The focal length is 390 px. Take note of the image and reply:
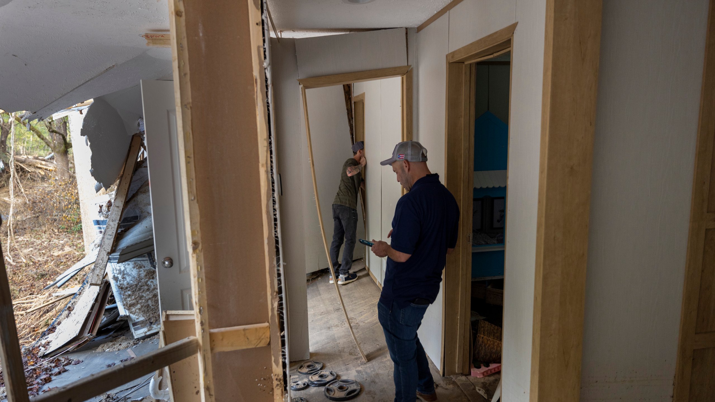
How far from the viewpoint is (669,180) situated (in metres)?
1.66

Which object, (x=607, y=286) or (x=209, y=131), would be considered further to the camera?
(x=607, y=286)

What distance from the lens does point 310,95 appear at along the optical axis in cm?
468

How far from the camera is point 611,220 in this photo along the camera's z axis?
165cm

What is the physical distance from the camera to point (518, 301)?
1784mm

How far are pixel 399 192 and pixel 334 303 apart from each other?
4.74ft

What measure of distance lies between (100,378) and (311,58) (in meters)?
2.27

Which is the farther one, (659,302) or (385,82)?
(385,82)

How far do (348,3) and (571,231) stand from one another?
167 cm

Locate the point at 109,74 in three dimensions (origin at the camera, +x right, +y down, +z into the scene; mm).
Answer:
(-1930, -982, 3074)

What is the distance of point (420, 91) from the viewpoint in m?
2.79

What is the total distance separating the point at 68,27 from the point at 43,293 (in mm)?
4403

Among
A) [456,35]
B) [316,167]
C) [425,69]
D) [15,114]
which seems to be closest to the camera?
[456,35]

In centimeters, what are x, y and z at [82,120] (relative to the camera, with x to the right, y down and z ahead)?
(-341, -99, 489)

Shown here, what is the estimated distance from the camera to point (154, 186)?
2717mm

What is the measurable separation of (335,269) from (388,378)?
2211 millimetres

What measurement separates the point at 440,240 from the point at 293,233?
1139 millimetres

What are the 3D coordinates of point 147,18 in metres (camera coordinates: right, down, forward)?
(-1.13, -0.98, 2.12)

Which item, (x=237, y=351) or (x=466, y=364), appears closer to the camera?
(x=237, y=351)

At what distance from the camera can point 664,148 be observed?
1.63m

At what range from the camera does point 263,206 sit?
1.23 m

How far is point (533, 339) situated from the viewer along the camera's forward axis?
1662 millimetres

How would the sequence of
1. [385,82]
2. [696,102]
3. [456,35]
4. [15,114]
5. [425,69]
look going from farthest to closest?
1. [15,114]
2. [385,82]
3. [425,69]
4. [456,35]
5. [696,102]
